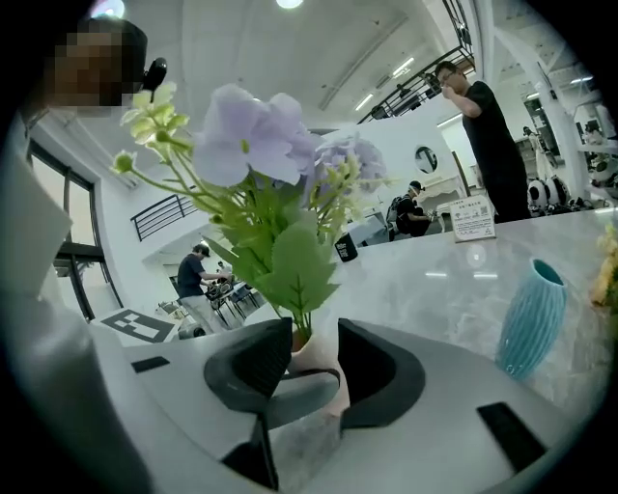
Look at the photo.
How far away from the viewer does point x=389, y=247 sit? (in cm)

55.8 cm

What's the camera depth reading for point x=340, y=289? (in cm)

43.4 cm

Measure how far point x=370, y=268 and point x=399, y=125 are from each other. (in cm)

373.1 cm

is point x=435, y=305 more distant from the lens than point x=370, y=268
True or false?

false

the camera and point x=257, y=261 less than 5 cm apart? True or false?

false

